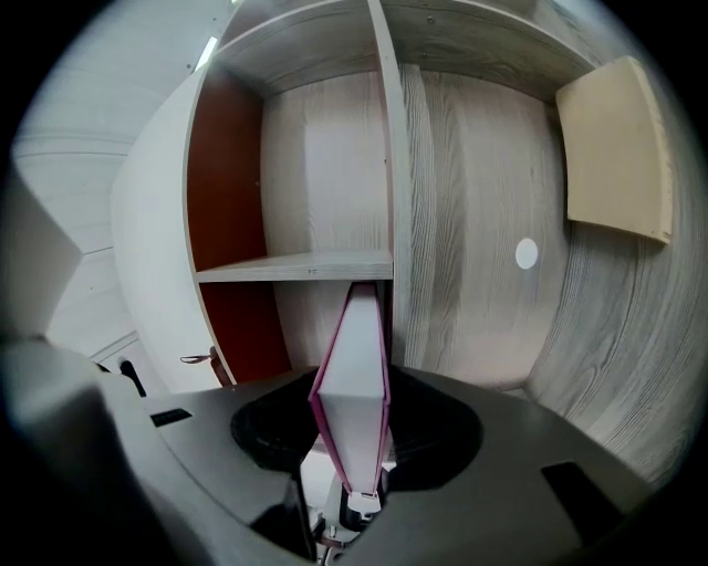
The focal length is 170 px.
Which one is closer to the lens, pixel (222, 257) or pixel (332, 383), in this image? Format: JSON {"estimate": "pixel (332, 383)"}
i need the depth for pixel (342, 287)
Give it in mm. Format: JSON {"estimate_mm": 241}
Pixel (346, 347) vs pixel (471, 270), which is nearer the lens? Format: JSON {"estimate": "pixel (346, 347)"}
